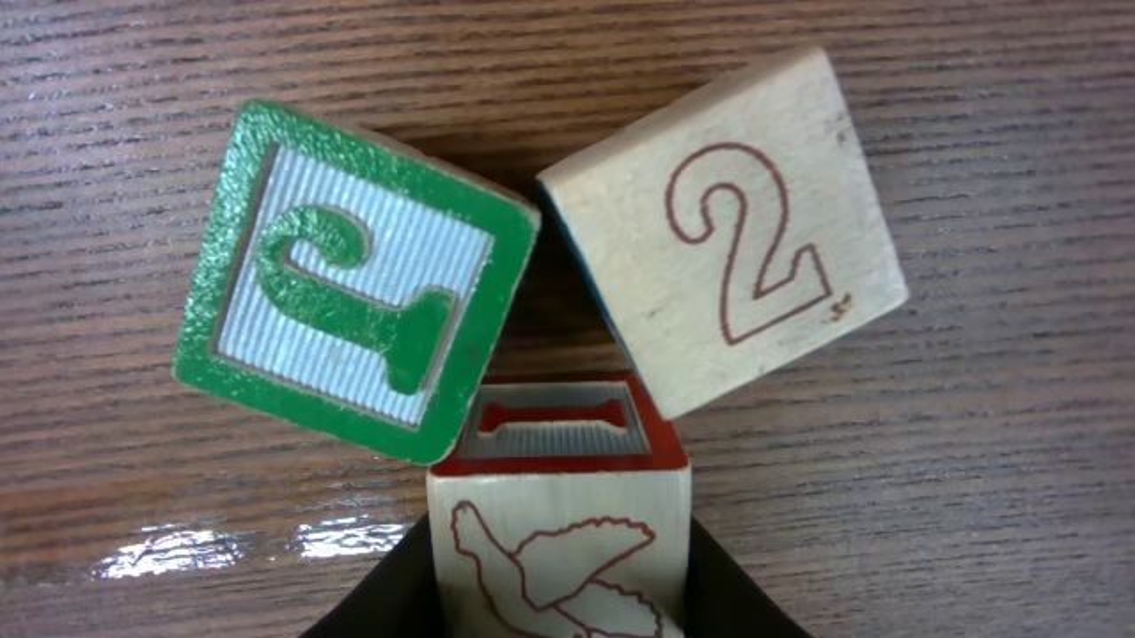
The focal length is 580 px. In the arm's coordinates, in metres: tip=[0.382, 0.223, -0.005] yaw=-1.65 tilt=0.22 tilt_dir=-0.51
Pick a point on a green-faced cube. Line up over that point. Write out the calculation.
Green-faced cube: pixel (367, 247)
Spot straight below the gripper: (560, 528)
Offset right in the image: about -0.021 m
Offset up in the image: about 0.048 m
Image right, in the arm's axes = (cos(yaw), sin(yaw)) = (cos(-1.65), sin(-1.65)) = (-0.079, -0.997)
Image up, in the arm's axes = (-sin(yaw), cos(yaw)) = (0.997, -0.079)
Move = offset right * image right + offset up * image up = -0.021 * (-0.079, -0.997) + 0.048 * (0.997, -0.079) = (0.050, 0.017) m
New position = tip + move = (0.382, 0.223) + (0.050, 0.017) = (0.432, 0.240) m
Length of the move = sqrt(0.050^2 + 0.017^2) = 0.053 m
Lined up before moving (within 0.02 m)? 0.053 >= 0.02, so no
